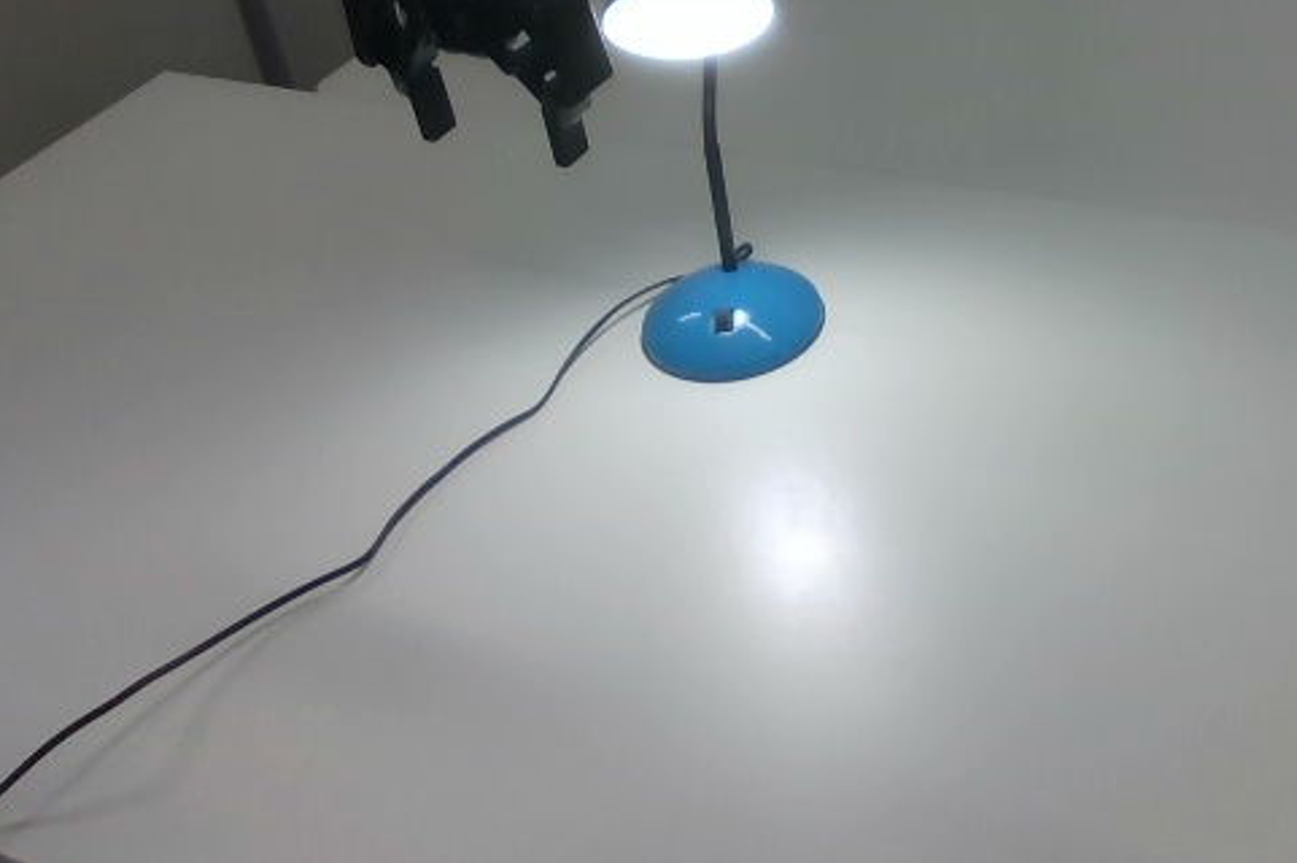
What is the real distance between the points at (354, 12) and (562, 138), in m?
0.132
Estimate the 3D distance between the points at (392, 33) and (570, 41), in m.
0.140
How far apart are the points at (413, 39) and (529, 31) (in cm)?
6.1
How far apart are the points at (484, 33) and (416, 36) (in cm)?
4.8
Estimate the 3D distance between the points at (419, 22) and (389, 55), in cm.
5.5
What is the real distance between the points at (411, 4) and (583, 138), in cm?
11.1
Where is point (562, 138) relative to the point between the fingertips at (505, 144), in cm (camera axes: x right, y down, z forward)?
3.6, 0.0, -3.8
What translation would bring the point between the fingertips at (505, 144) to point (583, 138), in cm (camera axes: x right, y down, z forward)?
4.7, -0.1, -3.1
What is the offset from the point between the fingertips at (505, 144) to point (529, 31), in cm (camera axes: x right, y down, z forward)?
2.0, -5.5, -4.2
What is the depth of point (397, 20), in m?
0.882
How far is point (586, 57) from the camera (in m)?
0.826
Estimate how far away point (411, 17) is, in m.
0.832
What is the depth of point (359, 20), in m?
0.865
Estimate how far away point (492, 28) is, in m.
0.820
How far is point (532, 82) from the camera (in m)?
0.826
